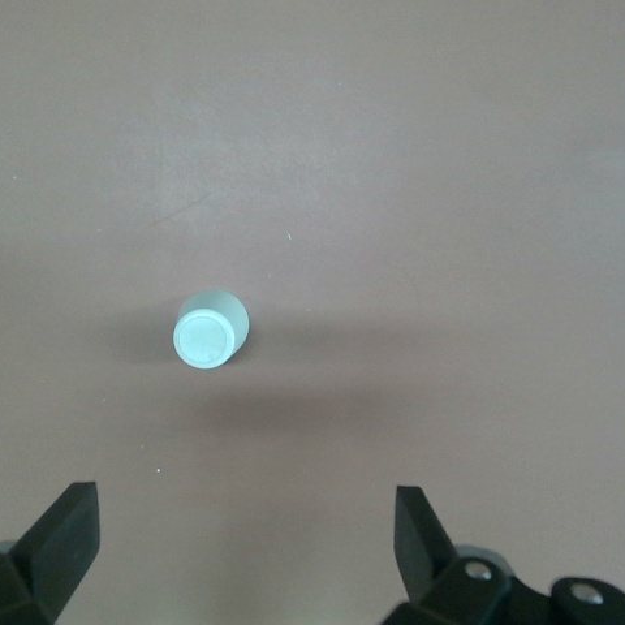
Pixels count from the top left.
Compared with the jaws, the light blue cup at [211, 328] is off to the left.
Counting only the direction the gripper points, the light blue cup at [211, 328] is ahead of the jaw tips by two hundred ninety-seven millimetres.
